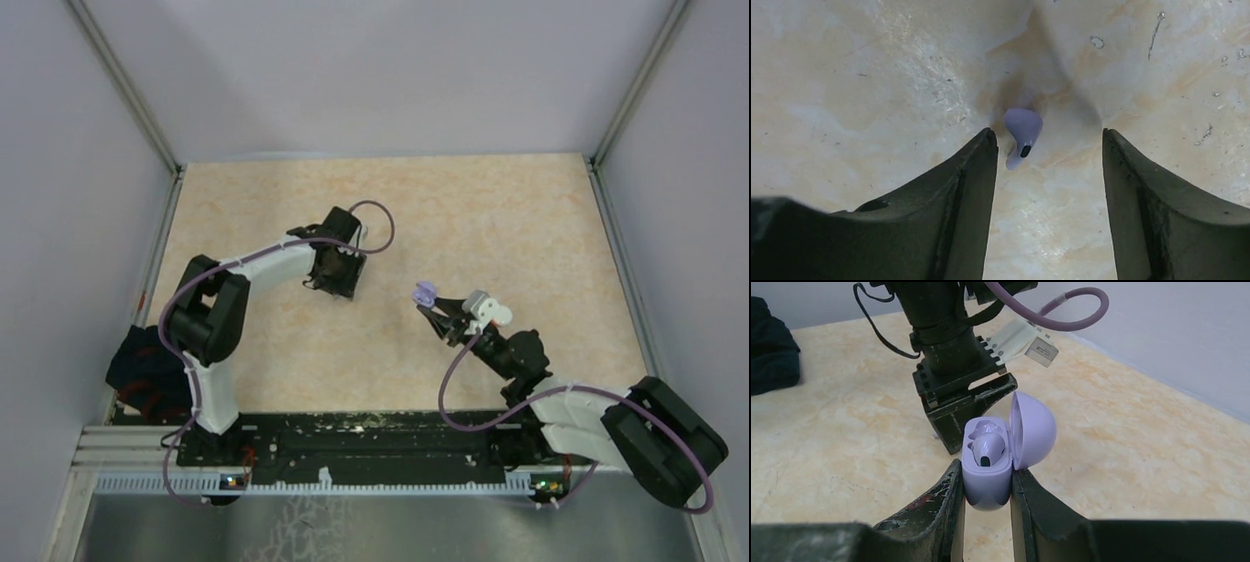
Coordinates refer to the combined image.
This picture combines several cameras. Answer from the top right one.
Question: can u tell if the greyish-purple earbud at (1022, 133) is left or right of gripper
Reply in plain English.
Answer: To center on the greyish-purple earbud at (1022, 133), the arm must translate left.

